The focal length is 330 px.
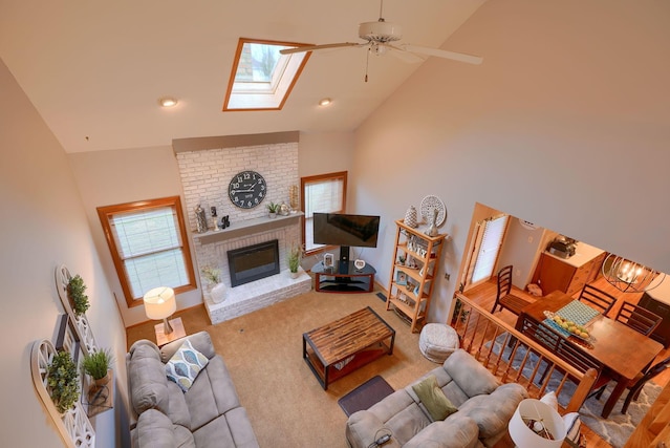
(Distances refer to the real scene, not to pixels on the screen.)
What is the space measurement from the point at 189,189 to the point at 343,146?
293 cm

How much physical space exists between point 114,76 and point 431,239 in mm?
4199

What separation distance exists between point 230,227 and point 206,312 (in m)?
1.62

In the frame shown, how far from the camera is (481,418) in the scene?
321 centimetres

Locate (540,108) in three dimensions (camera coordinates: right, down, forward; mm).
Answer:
(2189, -1228, 3501)

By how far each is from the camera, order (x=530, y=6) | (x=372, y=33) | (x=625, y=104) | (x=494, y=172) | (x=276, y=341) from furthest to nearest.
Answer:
(x=276, y=341)
(x=494, y=172)
(x=530, y=6)
(x=625, y=104)
(x=372, y=33)

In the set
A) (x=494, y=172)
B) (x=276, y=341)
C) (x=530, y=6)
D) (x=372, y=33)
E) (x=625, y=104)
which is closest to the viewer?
(x=372, y=33)

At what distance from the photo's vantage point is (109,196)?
4517 millimetres

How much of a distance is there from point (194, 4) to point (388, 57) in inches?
91.7

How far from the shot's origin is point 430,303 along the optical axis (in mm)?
5579

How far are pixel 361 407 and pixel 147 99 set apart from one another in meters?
4.48

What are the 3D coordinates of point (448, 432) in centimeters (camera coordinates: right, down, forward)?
(103, 190, 299)

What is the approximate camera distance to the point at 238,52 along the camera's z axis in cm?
334

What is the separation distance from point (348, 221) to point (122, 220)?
352cm

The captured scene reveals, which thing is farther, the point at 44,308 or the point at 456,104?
the point at 456,104

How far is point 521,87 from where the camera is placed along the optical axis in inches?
143

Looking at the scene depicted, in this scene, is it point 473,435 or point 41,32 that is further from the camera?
point 473,435

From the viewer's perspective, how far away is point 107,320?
13.3 feet

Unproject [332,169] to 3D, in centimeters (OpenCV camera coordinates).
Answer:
(-4, -108, 650)

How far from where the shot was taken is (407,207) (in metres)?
5.58

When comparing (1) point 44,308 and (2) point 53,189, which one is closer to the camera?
(1) point 44,308

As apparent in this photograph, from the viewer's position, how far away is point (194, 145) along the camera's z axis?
4832 mm

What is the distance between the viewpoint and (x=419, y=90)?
4.82 meters
